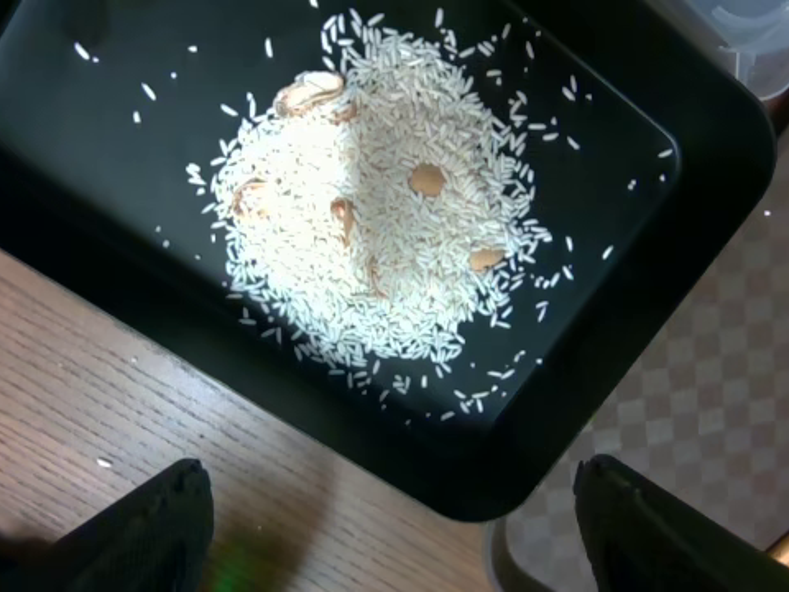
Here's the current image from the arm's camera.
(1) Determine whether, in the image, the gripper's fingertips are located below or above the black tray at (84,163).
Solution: below
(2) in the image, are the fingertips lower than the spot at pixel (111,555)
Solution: no
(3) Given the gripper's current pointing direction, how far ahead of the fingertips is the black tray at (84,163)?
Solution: 13.7 cm
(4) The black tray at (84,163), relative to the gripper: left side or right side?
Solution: left
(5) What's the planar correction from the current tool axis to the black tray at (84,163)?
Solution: left 11.8 cm and up 2.8 cm
